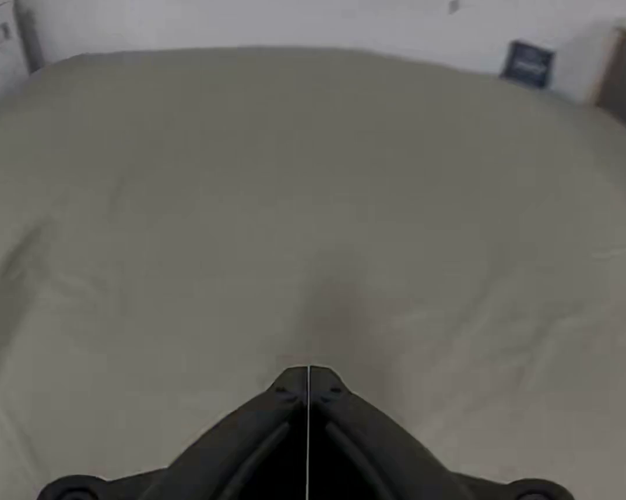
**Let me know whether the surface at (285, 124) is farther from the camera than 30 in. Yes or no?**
no

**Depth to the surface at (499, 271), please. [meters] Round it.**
0.32 m

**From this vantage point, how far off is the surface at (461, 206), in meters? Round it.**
0.39 m

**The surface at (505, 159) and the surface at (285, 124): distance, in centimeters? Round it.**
37 cm

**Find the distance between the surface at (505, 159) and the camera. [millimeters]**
471 mm

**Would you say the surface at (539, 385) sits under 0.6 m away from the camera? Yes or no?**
yes

